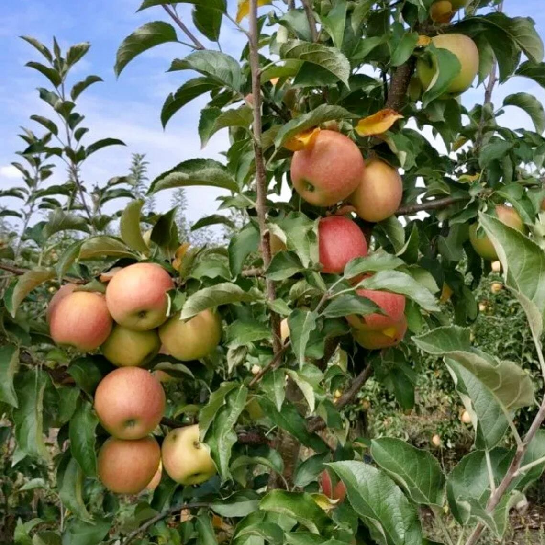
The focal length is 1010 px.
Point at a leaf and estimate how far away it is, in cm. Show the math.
Location: (480, 366)
Opposite edges: (428, 332), (532, 400)
Span in the image = √((532 − 428)² + (400 − 332)²) = 124 px
Physical span ≈ 9.8 cm
Depth = focal length × physical span ÷ span in the image = 1010 × 9.8 ÷ 124 = 79.8 cm
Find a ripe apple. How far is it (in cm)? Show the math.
Location: (328, 169)
Opposite edges: (302, 197), (352, 141)
Span in the image = √((352 − 302)² + (197 − 141)²) = 75 px
Physical span ≈ 8.0 cm
Depth = focal length × physical span ÷ span in the image = 1010 × 8.0 ÷ 75 = 107.7 cm
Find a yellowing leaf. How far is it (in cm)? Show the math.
Location: (377, 122)
Opposite edges: (356, 131), (400, 113)
Span in the image = √((400 − 356)² + (131 − 113)²) = 48 px
Physical span ≈ 5.2 cm
Depth = focal length × physical span ÷ span in the image = 1010 × 5.2 ÷ 48 = 109.4 cm
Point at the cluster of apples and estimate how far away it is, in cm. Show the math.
Location: (132, 383)
Opposite edges: (116, 272), (158, 482)
Span in the image = √((158 − 116)² + (482 − 272)²) = 214 px
Physical span ≈ 23.6 cm
Depth = focal length × physical span ÷ span in the image = 1010 × 23.6 ÷ 214 = 111.4 cm
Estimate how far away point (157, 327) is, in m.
1.129
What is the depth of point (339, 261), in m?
1.077
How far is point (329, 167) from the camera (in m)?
1.063
